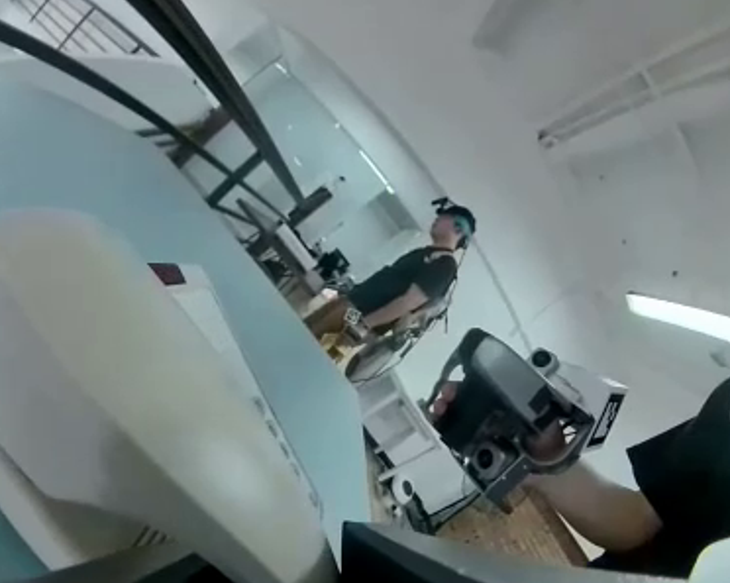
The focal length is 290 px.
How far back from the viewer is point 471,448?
24.4 cm

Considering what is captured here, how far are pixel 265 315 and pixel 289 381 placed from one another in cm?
15.0

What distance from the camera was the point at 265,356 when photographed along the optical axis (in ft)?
1.279

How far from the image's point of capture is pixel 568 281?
3161 millimetres

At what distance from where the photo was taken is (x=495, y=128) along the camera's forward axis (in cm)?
310.8

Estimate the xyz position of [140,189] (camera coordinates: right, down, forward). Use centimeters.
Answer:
(-33.1, -17.9, 38.5)

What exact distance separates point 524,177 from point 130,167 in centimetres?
356.7

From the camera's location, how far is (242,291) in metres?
0.480

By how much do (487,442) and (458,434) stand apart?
1.08 inches

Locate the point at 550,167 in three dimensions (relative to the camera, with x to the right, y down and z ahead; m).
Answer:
(2.002, -1.398, 3.114)

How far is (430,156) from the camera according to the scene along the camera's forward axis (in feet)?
10.211

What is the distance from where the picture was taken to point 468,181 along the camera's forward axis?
3134mm

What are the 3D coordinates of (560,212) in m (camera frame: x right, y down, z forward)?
(2.108, -0.923, 3.137)

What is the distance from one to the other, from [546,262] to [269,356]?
137.38 inches

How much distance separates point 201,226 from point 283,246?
1.002 meters

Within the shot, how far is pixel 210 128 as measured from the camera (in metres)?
3.177

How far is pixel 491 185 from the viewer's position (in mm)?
3137

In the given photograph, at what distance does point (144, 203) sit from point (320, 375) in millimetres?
418
